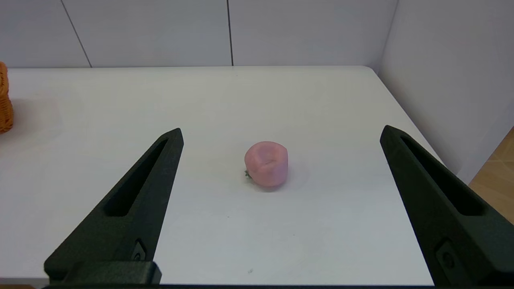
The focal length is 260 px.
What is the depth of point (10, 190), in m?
0.385
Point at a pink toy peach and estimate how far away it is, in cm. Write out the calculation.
Location: (266, 163)
Edge pixels: (266, 141), (266, 188)
Apparent size = 188 - 141 = 47 px
Real size: about 6.6 cm
Depth = focal length * real size / apparent size = 260 * 6.6 / 47 = 36.5 cm
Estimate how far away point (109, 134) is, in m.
0.487
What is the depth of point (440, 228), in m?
0.080
